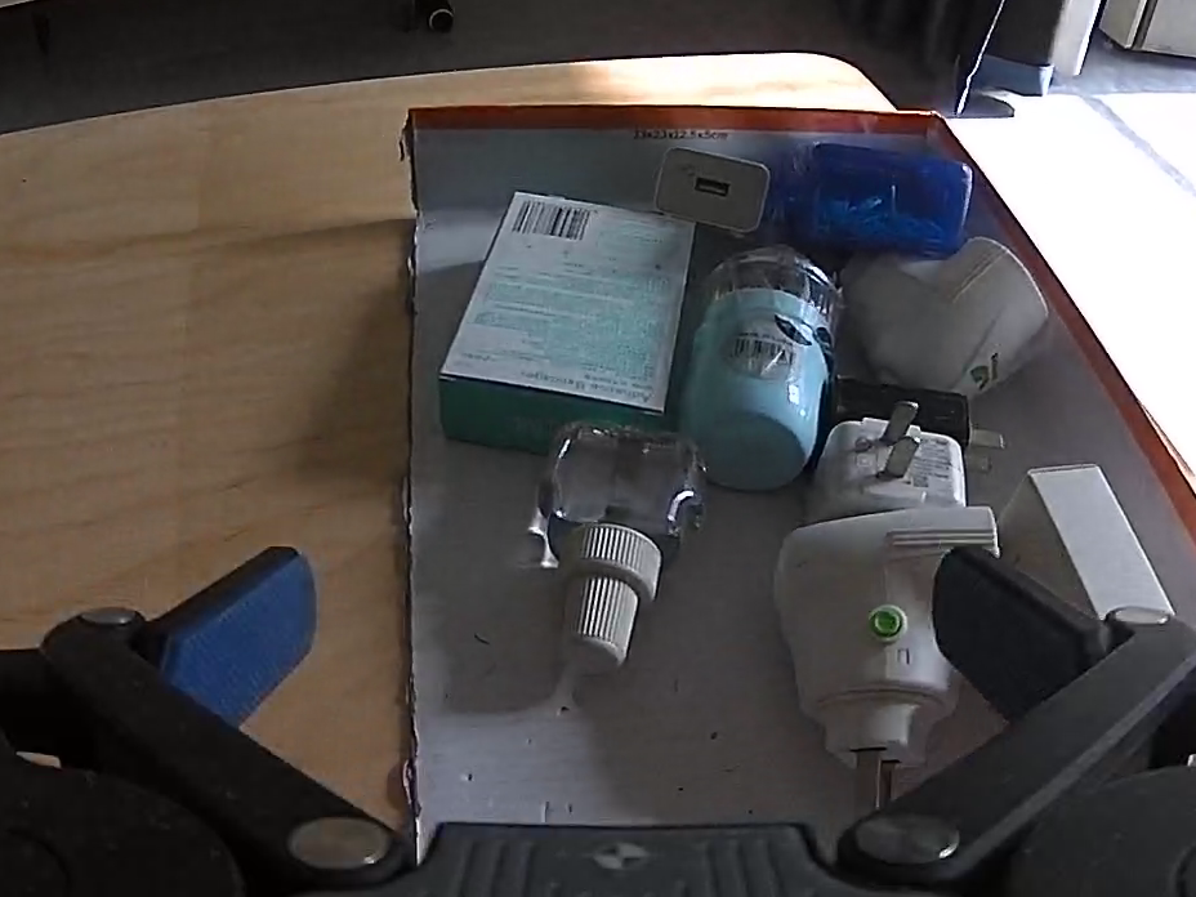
Query: After a pan to centre the green light that stops halfway, on which side of centre does the green light remain, right or left?
Result: right
Query: Were the white box @ <1084, 535> exchanged with an item placed at the very middle of the picture, in which direction, left or right, would the item be carried?
Result: right
Query: If this photo were rotated a quarter turn counterclockwise, would the white cap @ <606, 590> end up above or below the green light?
Result: below
